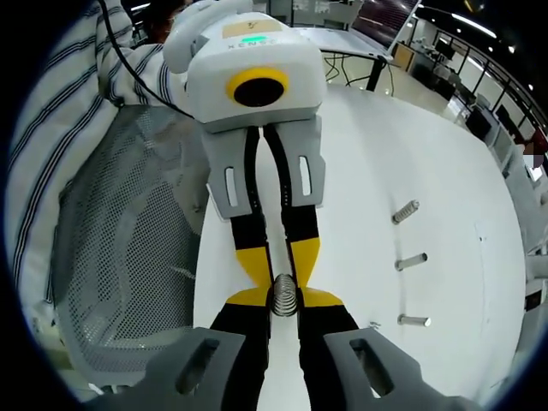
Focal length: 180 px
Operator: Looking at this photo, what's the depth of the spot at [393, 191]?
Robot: Somewhere near 10.6 inches.
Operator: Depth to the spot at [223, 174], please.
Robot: That's 4.5 inches.
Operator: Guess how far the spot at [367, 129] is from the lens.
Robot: 13.3 inches.
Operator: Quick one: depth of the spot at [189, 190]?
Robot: It's 10.4 inches away.
